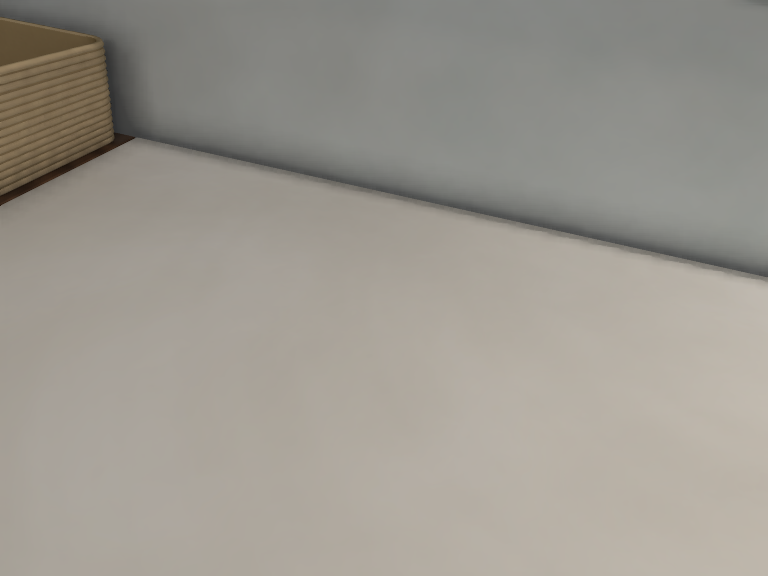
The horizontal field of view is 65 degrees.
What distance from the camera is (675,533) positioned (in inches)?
13.39

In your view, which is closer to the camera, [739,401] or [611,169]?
[739,401]

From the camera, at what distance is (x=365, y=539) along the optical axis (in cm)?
31.2

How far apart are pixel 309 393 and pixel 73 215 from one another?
1.022 ft

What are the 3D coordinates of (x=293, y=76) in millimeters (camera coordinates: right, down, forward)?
(-98, -229, 655)

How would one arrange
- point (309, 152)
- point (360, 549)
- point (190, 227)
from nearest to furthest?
1. point (360, 549)
2. point (190, 227)
3. point (309, 152)

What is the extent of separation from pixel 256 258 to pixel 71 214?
7.08 inches

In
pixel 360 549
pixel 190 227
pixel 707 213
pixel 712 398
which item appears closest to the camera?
pixel 360 549

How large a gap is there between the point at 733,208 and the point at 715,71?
140 mm

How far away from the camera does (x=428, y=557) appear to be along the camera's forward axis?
30.8cm

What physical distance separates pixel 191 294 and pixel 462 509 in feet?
0.869

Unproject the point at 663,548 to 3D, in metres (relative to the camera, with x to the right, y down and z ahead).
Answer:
(0.153, 0.142, 0.331)

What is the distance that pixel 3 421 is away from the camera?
13.60 inches

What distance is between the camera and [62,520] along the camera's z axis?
0.981 ft

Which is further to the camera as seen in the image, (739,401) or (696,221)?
(696,221)

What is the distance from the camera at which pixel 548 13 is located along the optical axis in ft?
1.857

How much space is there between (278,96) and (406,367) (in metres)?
0.384

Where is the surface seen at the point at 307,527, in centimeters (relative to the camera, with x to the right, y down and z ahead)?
(-4.0, 12.4, 31.3)

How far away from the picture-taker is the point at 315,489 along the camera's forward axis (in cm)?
33.4

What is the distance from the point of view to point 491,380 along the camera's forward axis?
431 millimetres

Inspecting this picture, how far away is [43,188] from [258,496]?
42.6 cm

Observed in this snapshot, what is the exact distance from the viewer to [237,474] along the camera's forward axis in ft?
1.100

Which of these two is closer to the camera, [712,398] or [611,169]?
[712,398]
